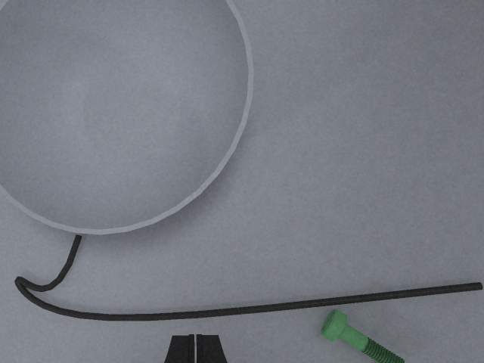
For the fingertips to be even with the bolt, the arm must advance 90 millimetres.
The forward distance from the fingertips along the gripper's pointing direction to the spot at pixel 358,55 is 175 millimetres.
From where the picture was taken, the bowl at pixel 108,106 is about 310 millimetres away.
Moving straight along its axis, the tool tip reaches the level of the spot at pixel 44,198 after 127 millimetres.
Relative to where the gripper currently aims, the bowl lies 64 millimetres to the left and 62 millimetres up.
